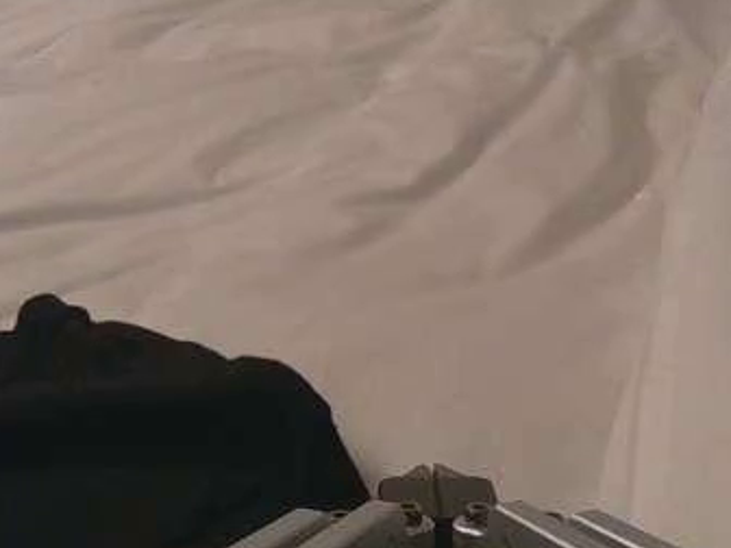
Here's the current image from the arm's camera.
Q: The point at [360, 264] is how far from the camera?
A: Approximately 37.7 cm
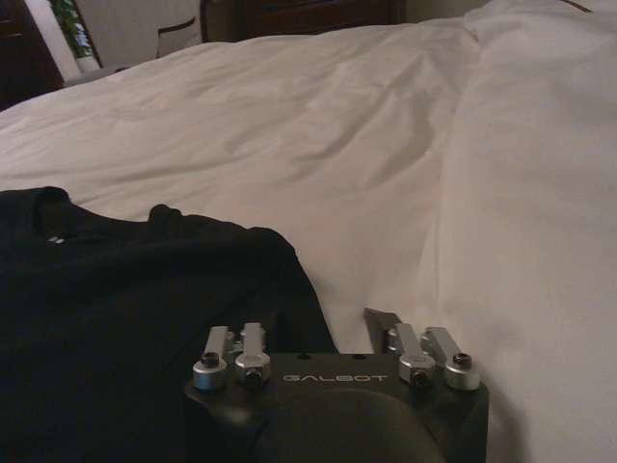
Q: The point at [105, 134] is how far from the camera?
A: Approximately 60.5 cm
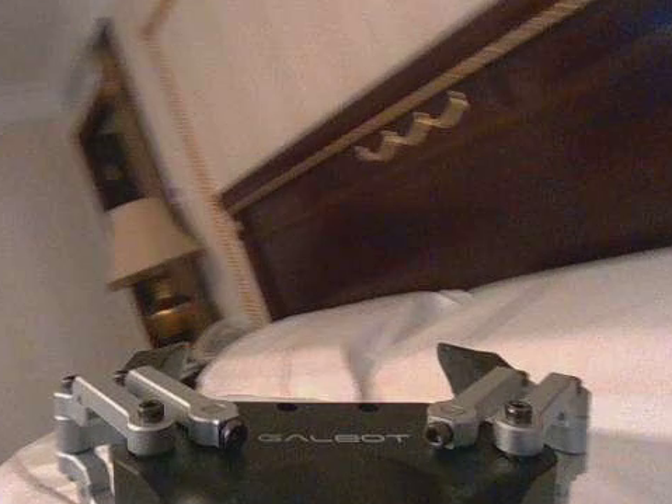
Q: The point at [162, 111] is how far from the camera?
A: Approximately 235.9 cm
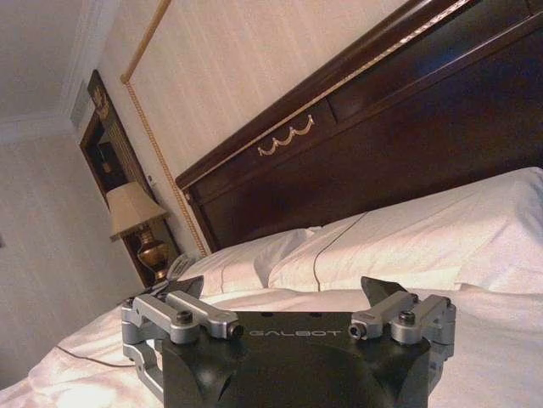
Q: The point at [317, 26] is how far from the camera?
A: Approximately 115.8 cm
